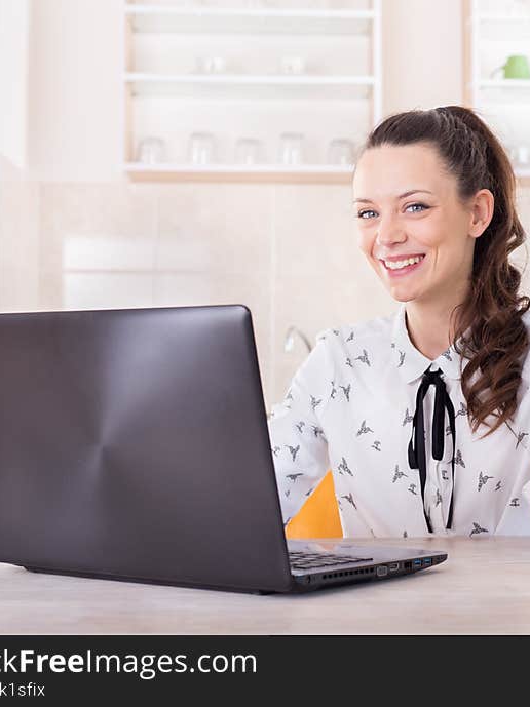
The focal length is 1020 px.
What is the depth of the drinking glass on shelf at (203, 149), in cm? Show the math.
Opposite edges: (202, 132), (202, 165)
Physical size: about 9.5 cm
Apparent size = 165 - 132 = 33 px
Depth = focal length * physical size / apparent size = 1020 * 9.5 / 33 = 293.6 cm
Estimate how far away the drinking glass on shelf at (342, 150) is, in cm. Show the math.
Opposite edges: (327, 151), (354, 151)
Physical size: about 7.9 cm
Apparent size = 354 - 327 = 27 px
Depth = focal length * physical size / apparent size = 1020 * 7.9 / 27 = 298.4 cm
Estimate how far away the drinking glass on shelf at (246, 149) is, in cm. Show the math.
Opposite edges: (248, 137), (248, 165)
Physical size: about 8.0 cm
Apparent size = 165 - 137 = 28 px
Depth = focal length * physical size / apparent size = 1020 * 8.0 / 28 = 291.4 cm
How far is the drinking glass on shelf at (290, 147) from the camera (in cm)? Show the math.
Opposite edges: (291, 133), (291, 165)
Physical size: about 9.4 cm
Apparent size = 165 - 133 = 32 px
Depth = focal length * physical size / apparent size = 1020 * 9.4 / 32 = 299.6 cm
